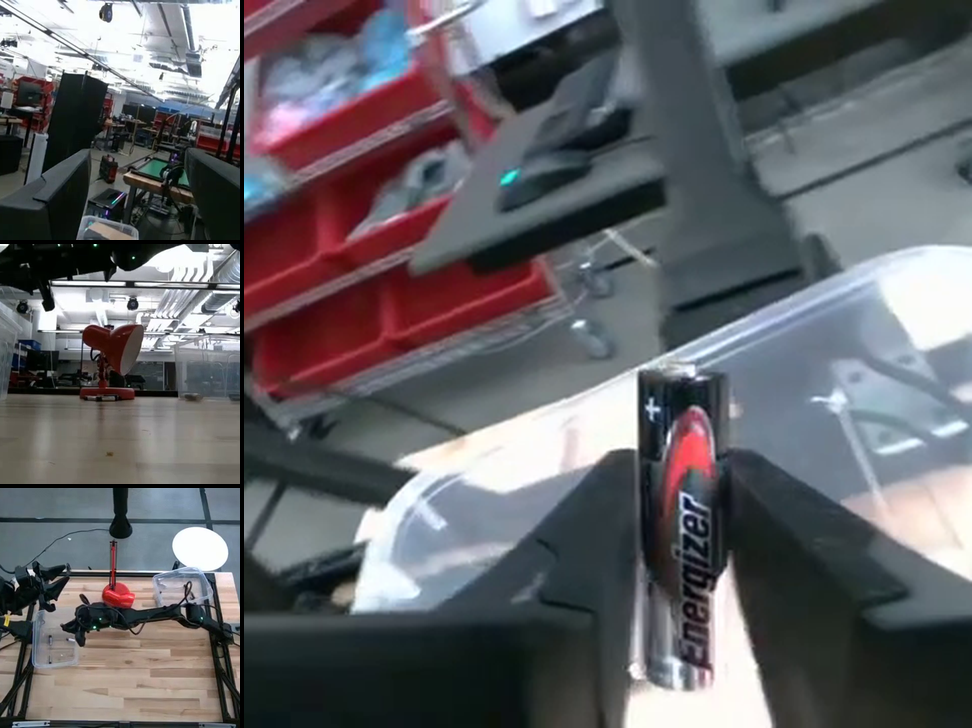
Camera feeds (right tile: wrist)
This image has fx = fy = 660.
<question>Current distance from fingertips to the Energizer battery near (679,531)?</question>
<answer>about 1.9cm</answer>
